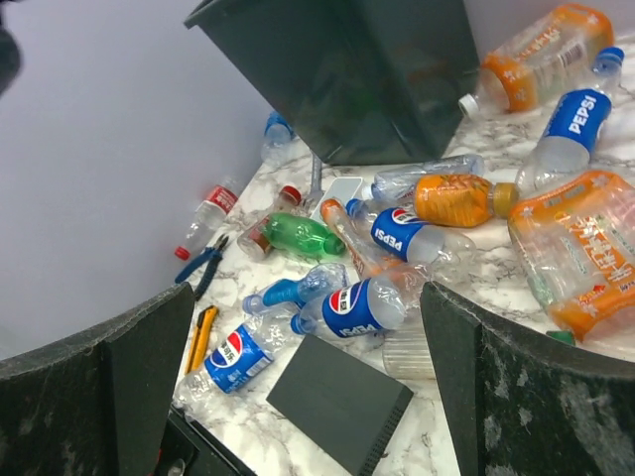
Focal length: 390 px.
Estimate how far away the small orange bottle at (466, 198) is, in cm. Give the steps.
Actual span ≈ 6.3 cm
Edges: (466, 175), (466, 226)
Span in pixels = 226 - 175 = 51 px
Distance from the camera = focal length × actual span / span in pixels = 390 × 6.3 / 51 = 48.2 cm
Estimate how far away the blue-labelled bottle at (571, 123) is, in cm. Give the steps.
Actual span ≈ 5.3 cm
Edges: (553, 113), (596, 137)
Span in pixels = √((596 - 553)² + (137 - 113)²) = 49 px
Distance from the camera = focal length × actual span / span in pixels = 390 × 5.3 / 49 = 42.2 cm
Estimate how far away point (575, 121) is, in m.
0.423
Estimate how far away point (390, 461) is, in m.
0.381
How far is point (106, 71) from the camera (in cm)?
74.1
